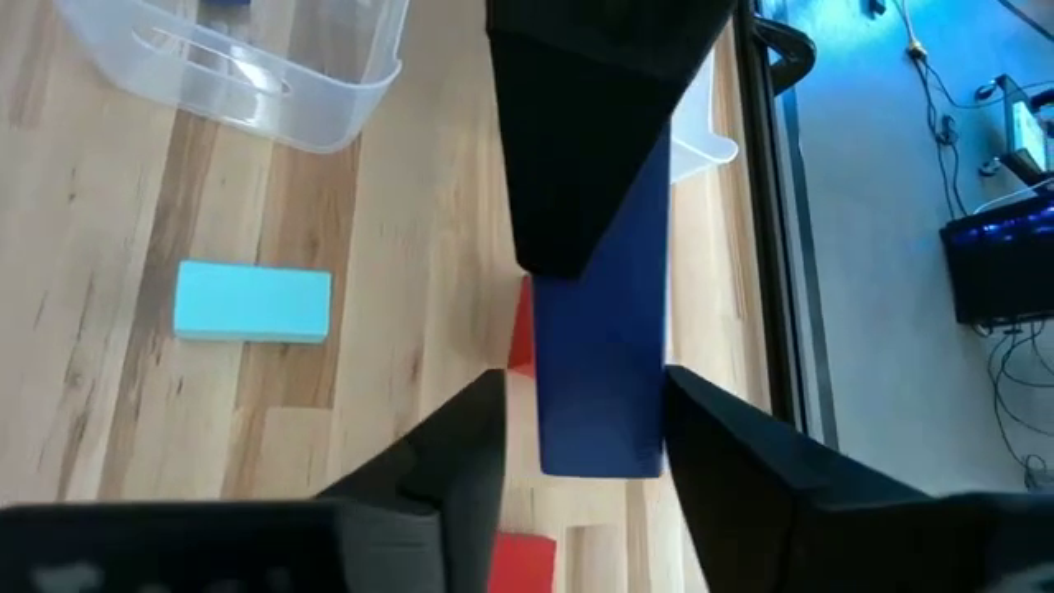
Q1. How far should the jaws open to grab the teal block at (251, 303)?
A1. 3.2 centimeters

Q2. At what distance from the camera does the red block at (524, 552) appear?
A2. 27.9 centimeters

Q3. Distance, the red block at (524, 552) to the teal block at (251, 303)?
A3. 18.3 centimeters

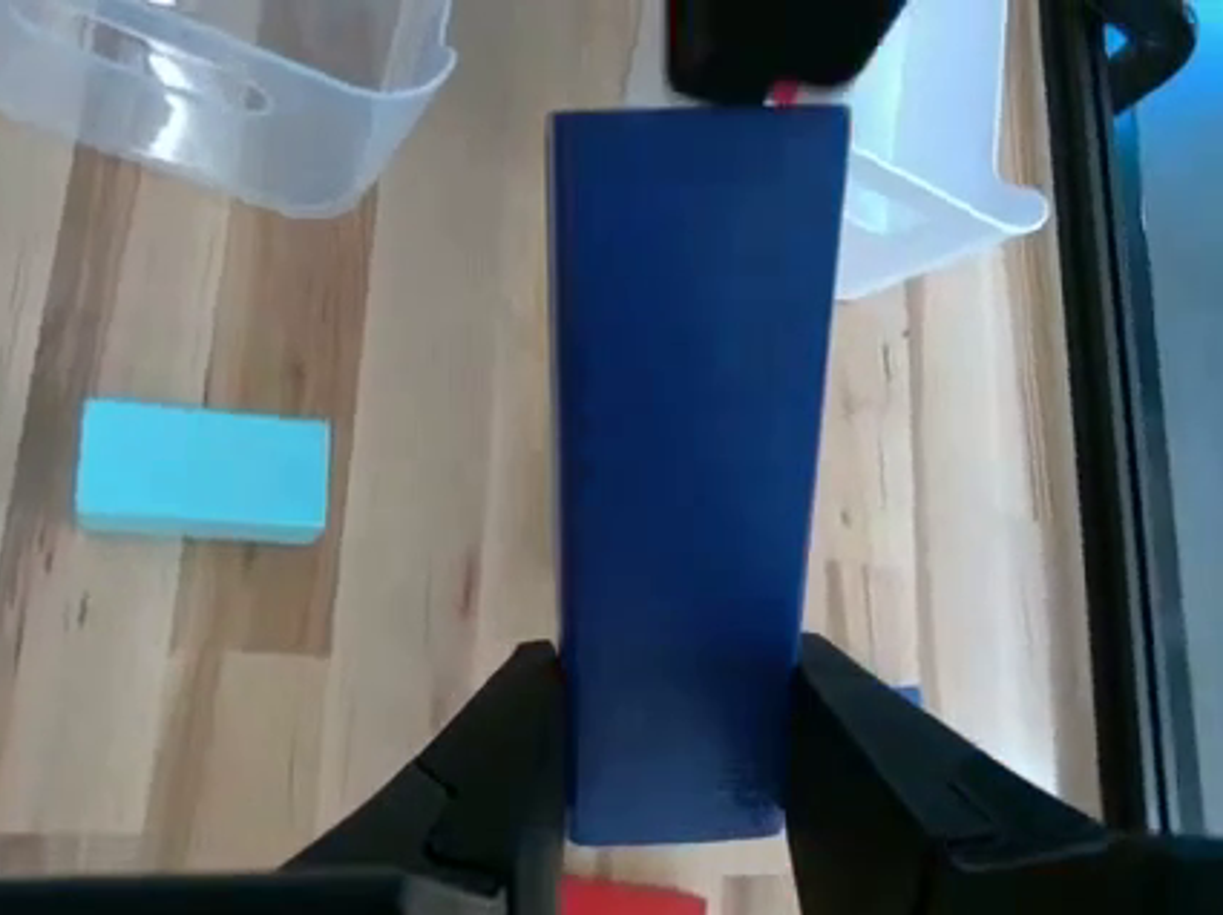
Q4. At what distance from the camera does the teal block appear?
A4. 23.7 centimeters

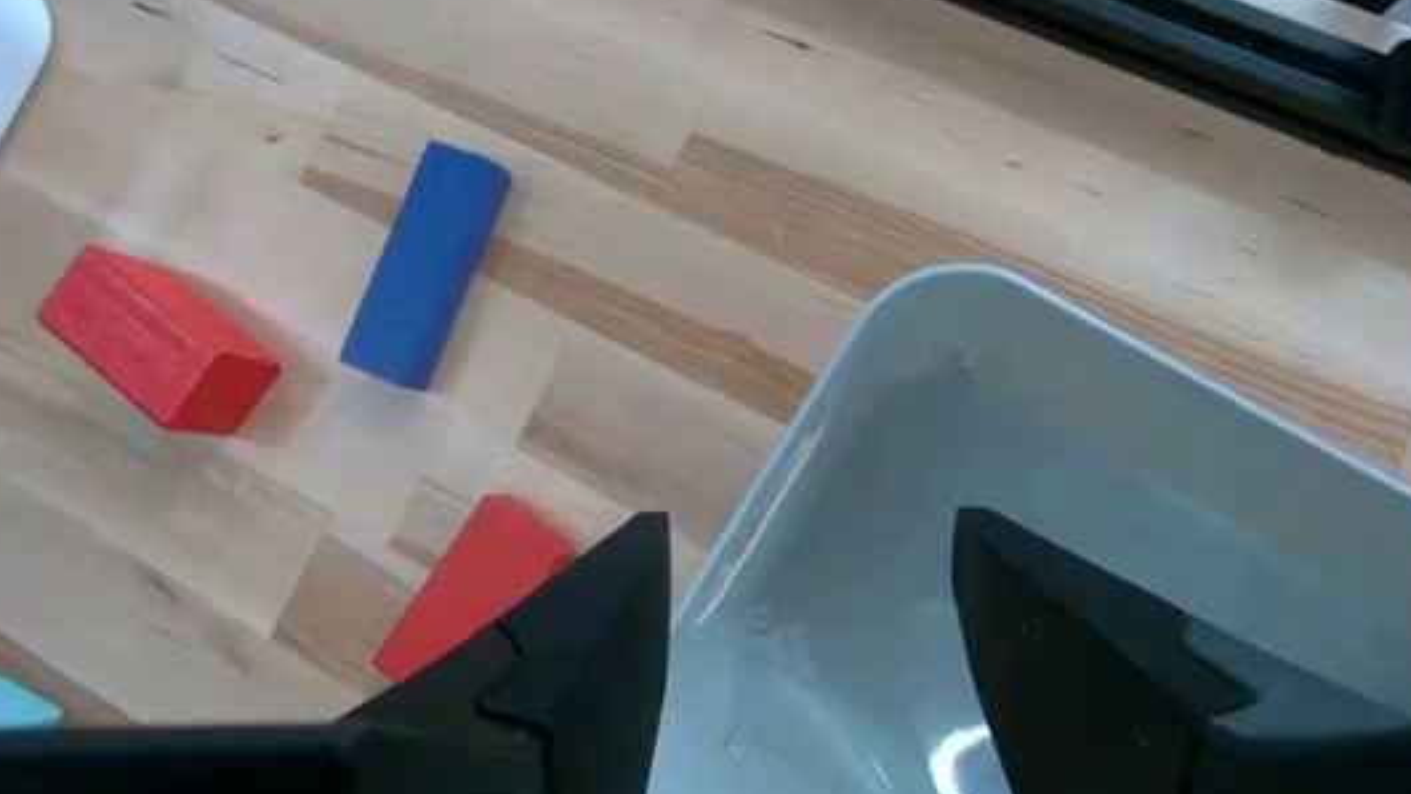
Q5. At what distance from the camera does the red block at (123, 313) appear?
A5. 26.1 centimeters

